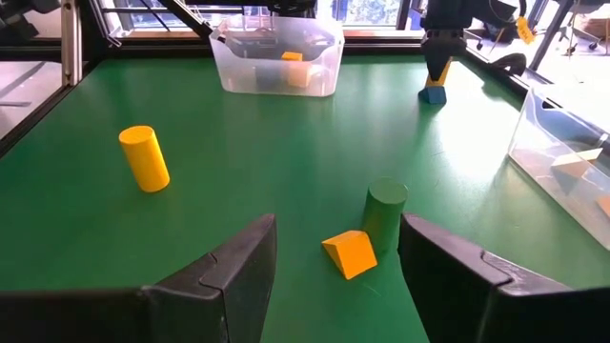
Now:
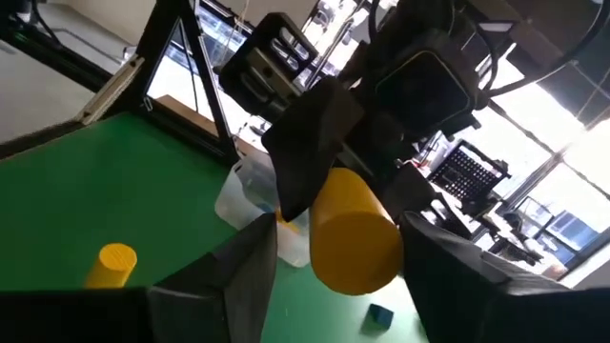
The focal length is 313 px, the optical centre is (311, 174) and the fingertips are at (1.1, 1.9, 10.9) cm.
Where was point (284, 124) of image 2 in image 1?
out of view
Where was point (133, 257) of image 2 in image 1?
[150, 129]
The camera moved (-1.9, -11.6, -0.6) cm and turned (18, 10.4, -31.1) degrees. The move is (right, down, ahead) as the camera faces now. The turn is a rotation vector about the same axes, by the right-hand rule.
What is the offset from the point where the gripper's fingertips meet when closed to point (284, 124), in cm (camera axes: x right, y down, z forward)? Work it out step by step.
In image 1: out of view, so can't triangulate
Depth: about 17.0 cm
Right of the camera = (x - centre x) * depth / focal length = (284 - 311) * 17.0 / 313 = -1.5 cm
Down from the camera = (y - centre y) * depth / focal length = (124 - 174) * 17.0 / 313 = -2.7 cm
Offset = (right, down, depth) - fingertips = (-1.5, -2.7, 17.0) - (1.1, 1.9, 10.9) = (-2.6, -4.6, 6.1) cm
Between the fingers? no
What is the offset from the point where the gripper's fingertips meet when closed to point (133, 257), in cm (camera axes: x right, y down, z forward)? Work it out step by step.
In image 1: (150, 129)
Lens distortion: small
Corrected for the turn = (150, 129) rotated by (-18, -10.4, 31.1) degrees = (106, 126)
Parallax in y = 126 - 257 = -131 px
Pixels from centre = 126 - 174 = -48 px
Depth = (focal length * move down - pixels from centre * move ahead) / parallax = (313 * (-11.6) - (-48) * (-0.6)) / (-131) = (-3630.8 - 28.8) / (-131) = -3659.6 / (-131) = 27.9 cm
Right of the camera: about -16.0 cm
Down from the camera: about 7.6 cm
Offset = (right, down, depth) - fingertips = (-16.0, 7.6, 27.9) - (1.1, 1.9, 10.9) = (-17.1, 5.7, 17.0) cm
Between the fingers? no
